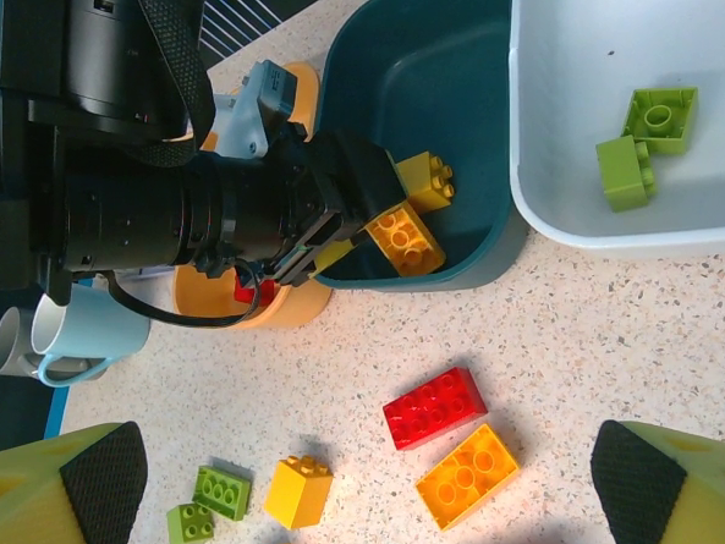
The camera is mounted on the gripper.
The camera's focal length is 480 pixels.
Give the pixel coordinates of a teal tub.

(456, 81)

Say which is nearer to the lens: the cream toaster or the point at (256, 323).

I don't see a cream toaster.

